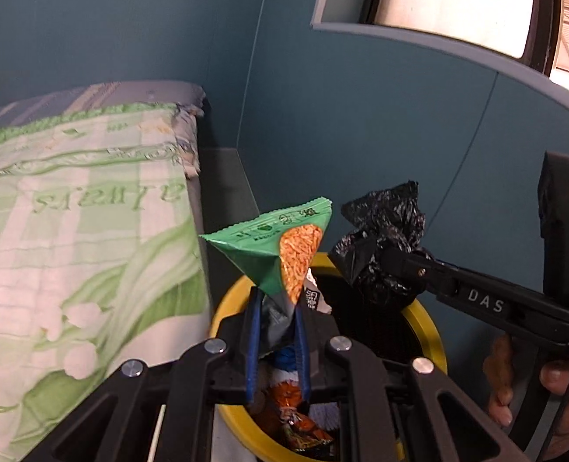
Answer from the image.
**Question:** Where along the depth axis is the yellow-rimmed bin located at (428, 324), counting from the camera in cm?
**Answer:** About 29.4 centimetres.

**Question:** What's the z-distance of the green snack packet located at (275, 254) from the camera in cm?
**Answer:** About 10.4 centimetres.

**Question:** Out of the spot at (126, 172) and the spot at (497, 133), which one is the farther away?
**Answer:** The spot at (126, 172).

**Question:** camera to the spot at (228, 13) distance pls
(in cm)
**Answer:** About 114.3 centimetres.

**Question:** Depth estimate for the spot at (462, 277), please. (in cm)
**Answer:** About 10.9 centimetres.

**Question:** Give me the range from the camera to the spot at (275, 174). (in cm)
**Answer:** About 106.5 centimetres.

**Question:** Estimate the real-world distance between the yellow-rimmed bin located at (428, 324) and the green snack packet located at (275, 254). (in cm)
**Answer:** About 28.9 centimetres.

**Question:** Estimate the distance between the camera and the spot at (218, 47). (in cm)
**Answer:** About 127.8 centimetres.

